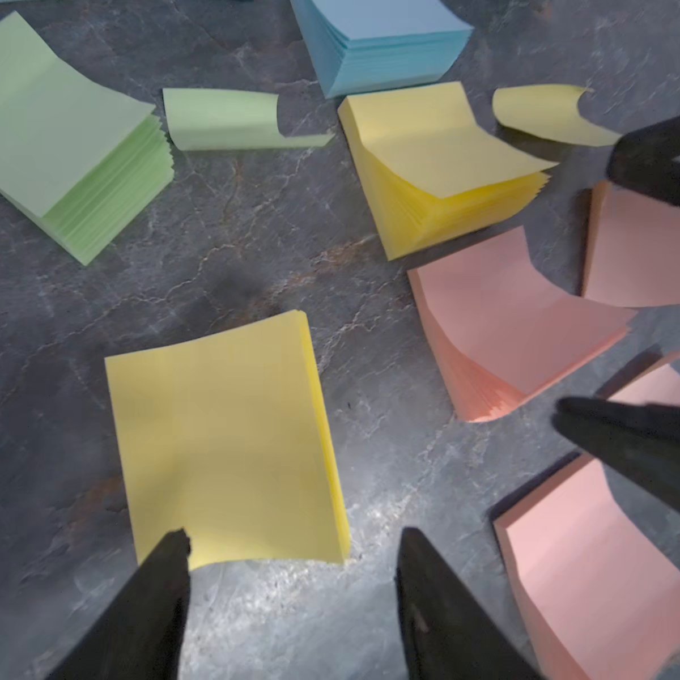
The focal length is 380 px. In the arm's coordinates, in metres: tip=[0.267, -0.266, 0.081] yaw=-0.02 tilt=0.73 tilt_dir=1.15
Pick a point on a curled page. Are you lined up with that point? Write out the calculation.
Curled page: at (203, 414)
Going straight down, the gripper lands at: (234, 499)
Gap right in the image: about -0.017 m
Gap up in the image: about 0.031 m
Image right, in the arm's axes = (cos(yaw), sin(yaw)) = (cos(-0.02), sin(-0.02)) = (1.000, -0.020)
Image up, in the arm's axes = (-sin(yaw), cos(yaw)) = (0.020, 1.000)
Move = gap right * image right + gap up * image up = -0.017 * (1.000, -0.020) + 0.031 * (0.020, 1.000) = (-0.016, 0.031) m
New position = tip + move = (0.267, -0.266) + (-0.016, 0.031) = (0.251, -0.235) m
Length of the move = sqrt((-0.016)^2 + 0.031^2) = 0.035 m
Lined up (within 0.02 m)? 0.035 >= 0.02, so no
